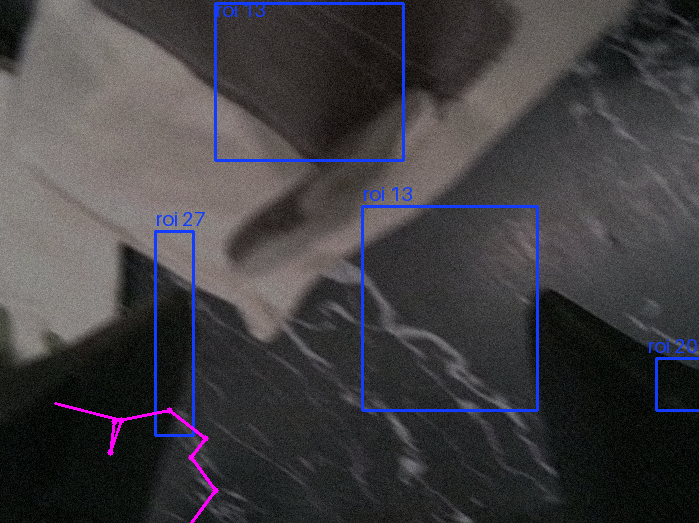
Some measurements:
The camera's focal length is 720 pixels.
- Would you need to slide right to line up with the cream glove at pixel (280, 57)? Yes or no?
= no
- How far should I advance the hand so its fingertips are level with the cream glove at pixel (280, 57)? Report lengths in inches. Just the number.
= 3.3
